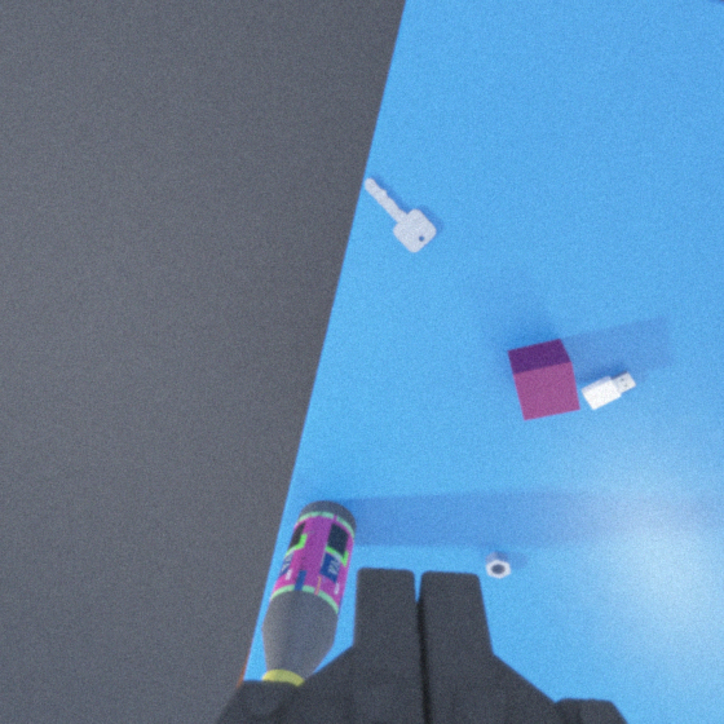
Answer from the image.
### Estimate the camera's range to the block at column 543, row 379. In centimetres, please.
Approximately 35.0 centimetres.

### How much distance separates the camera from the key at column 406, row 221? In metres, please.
Approximately 0.350 metres.

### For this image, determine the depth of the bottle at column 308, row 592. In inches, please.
Approximately 15.1 inches.

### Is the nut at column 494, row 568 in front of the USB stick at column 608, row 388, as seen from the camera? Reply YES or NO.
NO.

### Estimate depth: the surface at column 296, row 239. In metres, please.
Approximately 0.988 metres.

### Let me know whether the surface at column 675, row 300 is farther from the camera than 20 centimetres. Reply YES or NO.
YES.

